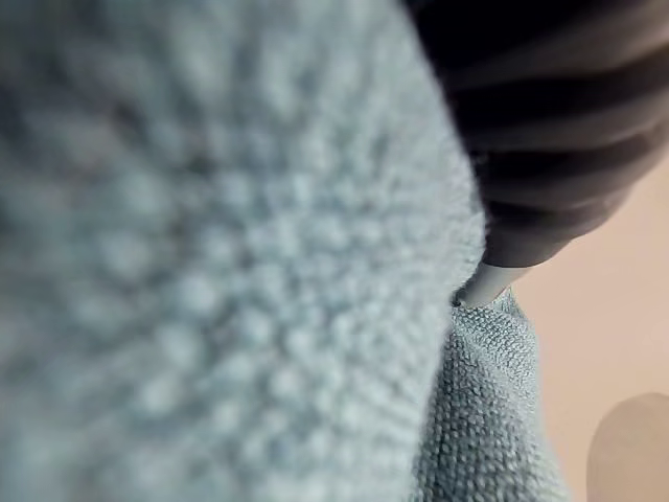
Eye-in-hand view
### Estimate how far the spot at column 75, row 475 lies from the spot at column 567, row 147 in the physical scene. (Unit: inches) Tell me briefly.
Just about 4.3 inches.

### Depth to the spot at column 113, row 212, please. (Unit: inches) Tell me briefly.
1.7 inches or so.

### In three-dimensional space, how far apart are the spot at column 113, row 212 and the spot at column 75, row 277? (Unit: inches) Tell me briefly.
About 0.4 inches apart.

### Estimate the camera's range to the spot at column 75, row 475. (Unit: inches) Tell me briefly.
The depth is 1.6 inches.

